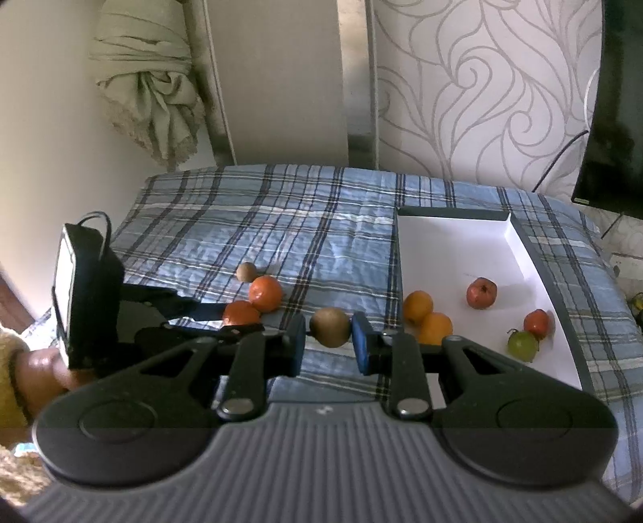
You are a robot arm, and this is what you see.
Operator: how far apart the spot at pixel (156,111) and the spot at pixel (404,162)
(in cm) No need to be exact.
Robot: 56 centimetres
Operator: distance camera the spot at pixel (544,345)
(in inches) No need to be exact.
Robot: 9 inches
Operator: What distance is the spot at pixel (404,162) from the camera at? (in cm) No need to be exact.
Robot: 64 centimetres
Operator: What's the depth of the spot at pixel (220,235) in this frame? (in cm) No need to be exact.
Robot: 44 centimetres
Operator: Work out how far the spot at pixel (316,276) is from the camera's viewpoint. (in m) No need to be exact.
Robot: 0.36 metres
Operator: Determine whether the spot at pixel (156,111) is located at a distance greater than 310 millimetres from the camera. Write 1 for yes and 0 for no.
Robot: 1
